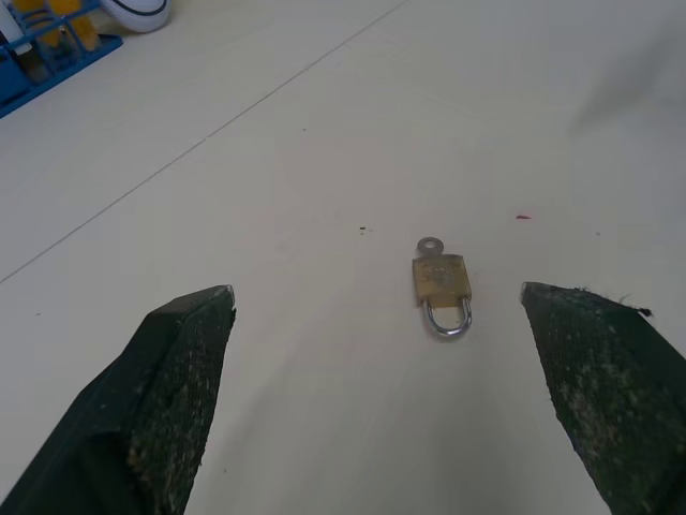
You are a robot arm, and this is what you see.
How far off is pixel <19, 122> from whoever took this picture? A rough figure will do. 394 millimeters.
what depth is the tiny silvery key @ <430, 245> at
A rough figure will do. 208 millimeters.
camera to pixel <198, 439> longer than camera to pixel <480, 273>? No.
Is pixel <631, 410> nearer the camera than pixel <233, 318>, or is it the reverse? Pixel <631, 410>.
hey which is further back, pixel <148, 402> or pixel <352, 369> Pixel <352, 369>.
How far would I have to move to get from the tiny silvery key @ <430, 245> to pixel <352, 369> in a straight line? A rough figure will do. 75 millimeters.
